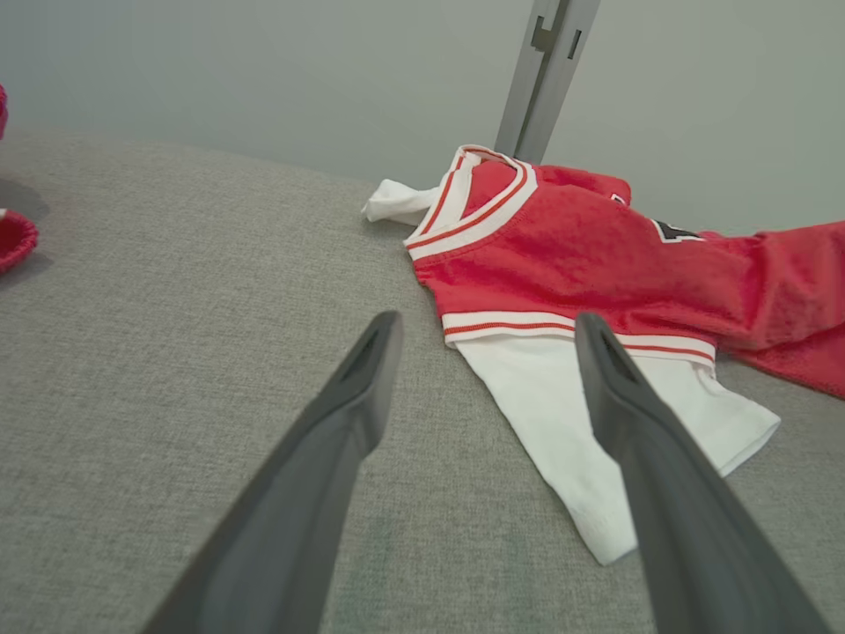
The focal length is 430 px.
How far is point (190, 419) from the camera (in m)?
0.161
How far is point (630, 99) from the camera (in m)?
0.611
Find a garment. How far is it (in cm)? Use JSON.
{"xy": [616, 264], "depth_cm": 24.6}
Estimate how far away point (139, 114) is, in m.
0.564
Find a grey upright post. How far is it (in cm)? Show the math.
Position in the image: (541, 70)
Edges: (516, 63), (570, 83)
Size in the image = sqrt((570 - 516)^2 + (83 - 63)^2) = 58 px
True size: about 8.1 cm
Depth = focal length * true size / size in the image = 430 * 8.1 / 58 = 60.1 cm
